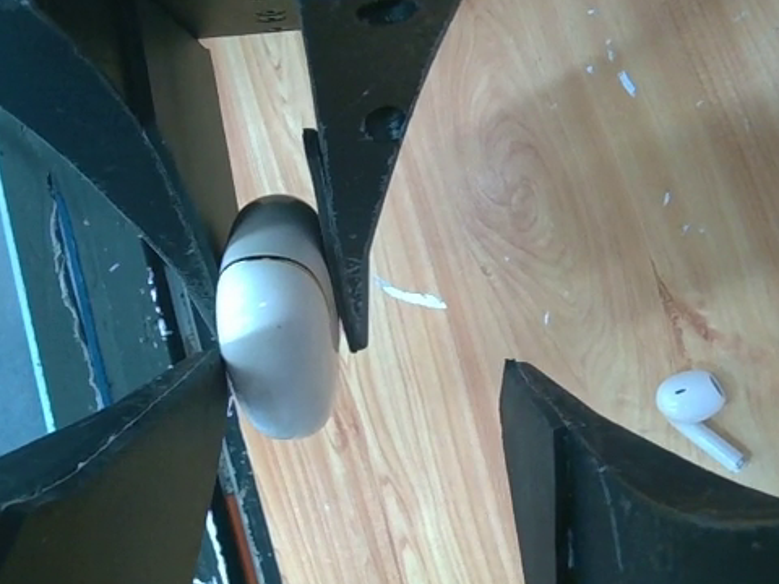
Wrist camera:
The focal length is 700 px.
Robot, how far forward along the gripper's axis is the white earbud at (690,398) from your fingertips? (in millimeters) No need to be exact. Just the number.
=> 22
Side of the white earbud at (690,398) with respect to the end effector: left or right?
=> right
